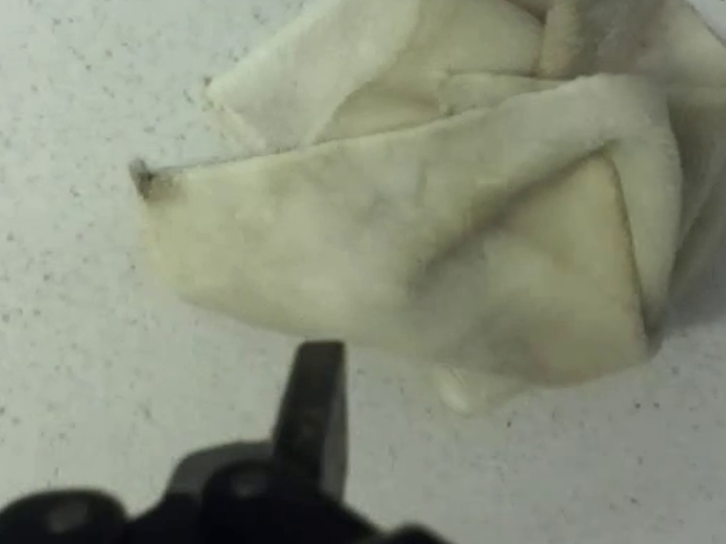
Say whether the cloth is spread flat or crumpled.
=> crumpled and folded over
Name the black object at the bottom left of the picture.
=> part of a robot gripper
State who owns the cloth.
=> can't tell from the photo
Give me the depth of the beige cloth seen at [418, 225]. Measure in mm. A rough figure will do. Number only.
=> 332
